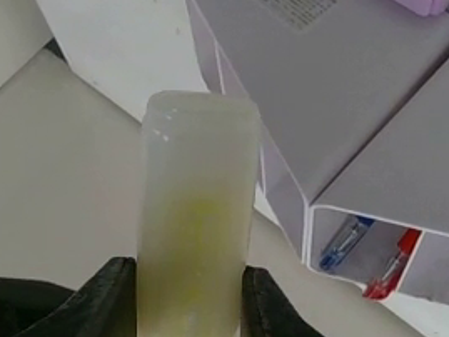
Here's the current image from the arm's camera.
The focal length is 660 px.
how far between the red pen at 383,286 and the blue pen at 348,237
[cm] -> approx. 3.4 centimeters
